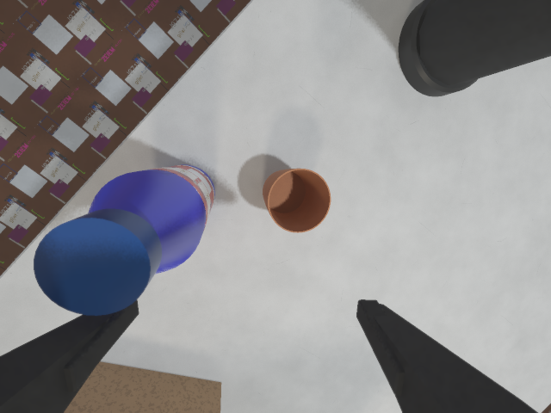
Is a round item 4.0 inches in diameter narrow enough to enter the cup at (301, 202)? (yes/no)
No.

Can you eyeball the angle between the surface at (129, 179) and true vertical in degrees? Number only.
21

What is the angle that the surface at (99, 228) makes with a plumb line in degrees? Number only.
90

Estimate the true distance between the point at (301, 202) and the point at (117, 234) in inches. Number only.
7.4

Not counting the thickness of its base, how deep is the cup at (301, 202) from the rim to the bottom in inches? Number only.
2.1

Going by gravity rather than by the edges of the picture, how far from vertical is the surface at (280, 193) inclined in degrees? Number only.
90

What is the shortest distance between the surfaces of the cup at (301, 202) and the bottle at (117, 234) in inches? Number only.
1.6

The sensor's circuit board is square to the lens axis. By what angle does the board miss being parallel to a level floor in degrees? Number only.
15

